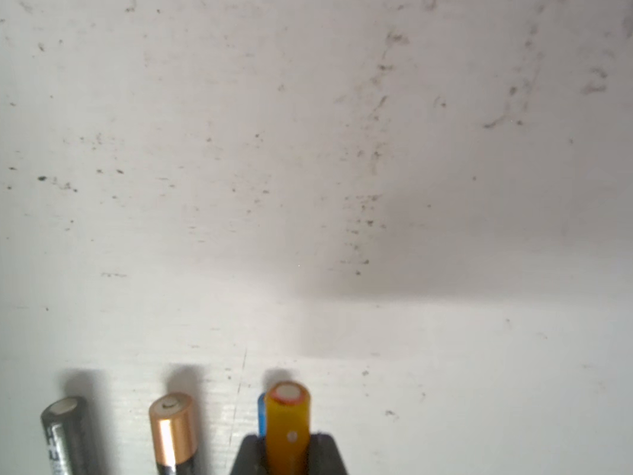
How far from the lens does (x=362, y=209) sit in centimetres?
12.3

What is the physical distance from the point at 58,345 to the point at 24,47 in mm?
90

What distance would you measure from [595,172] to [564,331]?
0.148 ft

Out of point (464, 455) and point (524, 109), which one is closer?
point (524, 109)

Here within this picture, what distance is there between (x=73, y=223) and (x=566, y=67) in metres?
0.15

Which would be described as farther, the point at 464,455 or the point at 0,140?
the point at 464,455

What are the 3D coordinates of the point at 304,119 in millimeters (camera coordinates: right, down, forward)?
(-4, -32, 117)

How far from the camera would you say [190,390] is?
5.24 inches

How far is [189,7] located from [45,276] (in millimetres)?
92

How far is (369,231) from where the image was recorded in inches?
4.88

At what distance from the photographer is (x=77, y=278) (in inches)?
4.91

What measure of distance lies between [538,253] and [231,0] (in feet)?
0.37

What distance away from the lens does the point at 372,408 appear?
0.14 metres

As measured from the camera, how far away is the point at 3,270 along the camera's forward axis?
124 millimetres

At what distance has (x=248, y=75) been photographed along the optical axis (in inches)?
4.51

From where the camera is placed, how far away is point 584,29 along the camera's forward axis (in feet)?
0.38

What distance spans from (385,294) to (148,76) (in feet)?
0.31

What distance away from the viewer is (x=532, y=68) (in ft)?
0.38

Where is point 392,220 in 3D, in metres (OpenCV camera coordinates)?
(0.022, -0.005, 0.124)

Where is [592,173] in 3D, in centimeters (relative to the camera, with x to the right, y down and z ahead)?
(7.8, -1.7, 12.2)
